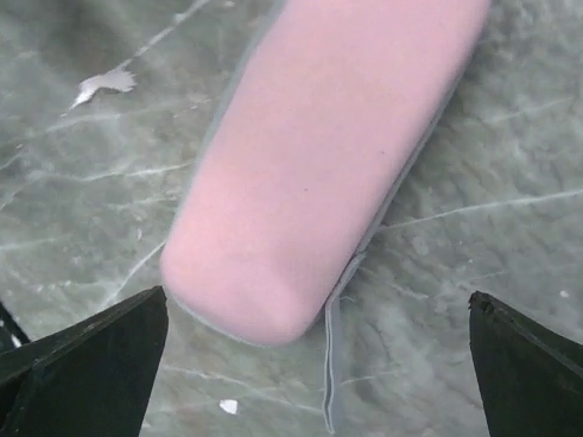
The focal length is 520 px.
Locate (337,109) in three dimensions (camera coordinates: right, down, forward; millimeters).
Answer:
(17, -40, 191)

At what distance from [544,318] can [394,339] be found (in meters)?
0.074

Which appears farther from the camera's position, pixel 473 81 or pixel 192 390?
pixel 192 390

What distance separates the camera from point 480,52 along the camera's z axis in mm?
228

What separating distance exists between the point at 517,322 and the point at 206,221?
129mm

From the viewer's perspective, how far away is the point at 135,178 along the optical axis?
0.266m

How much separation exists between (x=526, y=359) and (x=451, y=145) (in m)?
0.155

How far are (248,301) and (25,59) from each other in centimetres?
16.7

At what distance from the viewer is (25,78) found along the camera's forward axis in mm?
267

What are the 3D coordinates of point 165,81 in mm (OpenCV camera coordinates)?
(-60, -66, 255)

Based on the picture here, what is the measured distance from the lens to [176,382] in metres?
0.281

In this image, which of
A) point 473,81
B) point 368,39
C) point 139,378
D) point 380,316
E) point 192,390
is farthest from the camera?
point 192,390

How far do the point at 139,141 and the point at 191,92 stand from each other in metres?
0.036

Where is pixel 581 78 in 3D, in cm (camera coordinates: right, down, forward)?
(13.0, -6.3, 22.2)

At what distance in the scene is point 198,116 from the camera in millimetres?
255

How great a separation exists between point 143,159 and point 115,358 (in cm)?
16.0

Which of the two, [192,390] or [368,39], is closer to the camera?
[368,39]

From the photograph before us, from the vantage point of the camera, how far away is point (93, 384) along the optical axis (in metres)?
0.108

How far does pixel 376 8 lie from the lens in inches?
7.21

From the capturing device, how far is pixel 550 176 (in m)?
0.231

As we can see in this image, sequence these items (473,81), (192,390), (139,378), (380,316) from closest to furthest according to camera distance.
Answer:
1. (139,378)
2. (473,81)
3. (380,316)
4. (192,390)

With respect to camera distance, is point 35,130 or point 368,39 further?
point 35,130

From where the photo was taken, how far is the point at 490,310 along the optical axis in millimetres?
124
